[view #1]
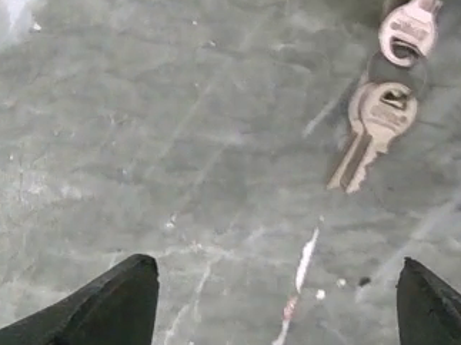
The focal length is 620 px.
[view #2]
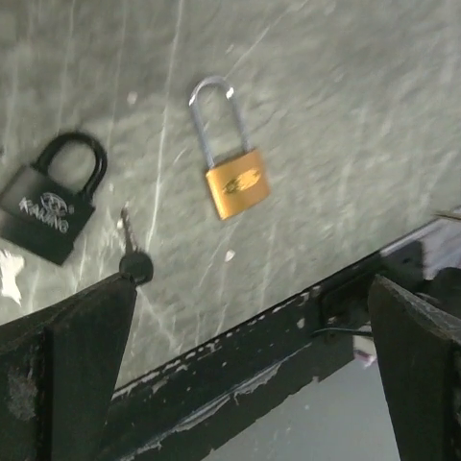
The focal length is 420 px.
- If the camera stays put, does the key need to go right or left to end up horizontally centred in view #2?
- Right.
